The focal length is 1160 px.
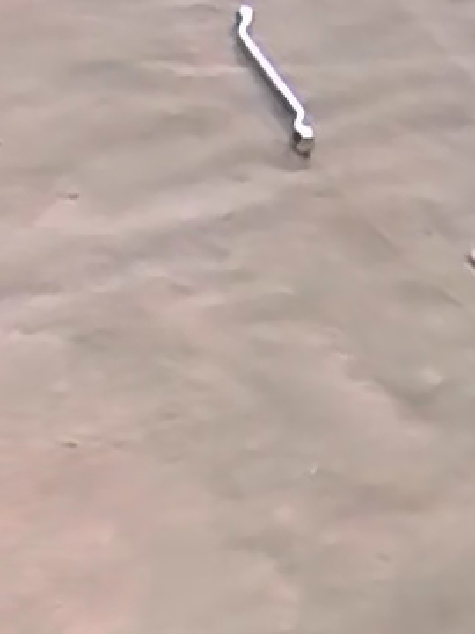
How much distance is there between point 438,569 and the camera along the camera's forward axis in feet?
1.728

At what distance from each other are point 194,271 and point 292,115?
14.0 cm

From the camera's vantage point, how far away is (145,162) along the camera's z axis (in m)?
0.700

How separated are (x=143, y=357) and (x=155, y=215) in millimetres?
99

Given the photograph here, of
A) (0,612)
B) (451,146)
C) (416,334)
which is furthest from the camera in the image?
(451,146)

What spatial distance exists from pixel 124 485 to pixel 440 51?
386mm

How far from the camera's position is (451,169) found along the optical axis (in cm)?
70.2

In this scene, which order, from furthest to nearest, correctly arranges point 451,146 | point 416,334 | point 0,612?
point 451,146 > point 416,334 > point 0,612

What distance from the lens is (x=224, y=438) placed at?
0.577 meters

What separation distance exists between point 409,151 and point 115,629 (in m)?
0.352

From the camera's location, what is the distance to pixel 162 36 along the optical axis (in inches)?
30.50

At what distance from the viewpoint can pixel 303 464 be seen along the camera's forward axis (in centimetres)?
56.7

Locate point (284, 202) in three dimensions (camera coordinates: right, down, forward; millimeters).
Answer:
(28, -67, 685)

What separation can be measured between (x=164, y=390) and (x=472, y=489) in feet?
0.536

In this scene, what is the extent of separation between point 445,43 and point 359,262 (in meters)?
0.210

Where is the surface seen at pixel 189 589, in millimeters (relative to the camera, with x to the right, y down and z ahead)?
(-22, 123, 517)

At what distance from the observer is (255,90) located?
75.5 centimetres

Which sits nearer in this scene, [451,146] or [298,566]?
[298,566]

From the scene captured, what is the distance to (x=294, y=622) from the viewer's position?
1.672ft

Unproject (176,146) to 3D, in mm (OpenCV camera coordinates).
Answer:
(-36, -103, 708)

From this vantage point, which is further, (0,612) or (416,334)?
(416,334)

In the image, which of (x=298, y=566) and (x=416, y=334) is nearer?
(x=298, y=566)

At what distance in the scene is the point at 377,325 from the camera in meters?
0.624
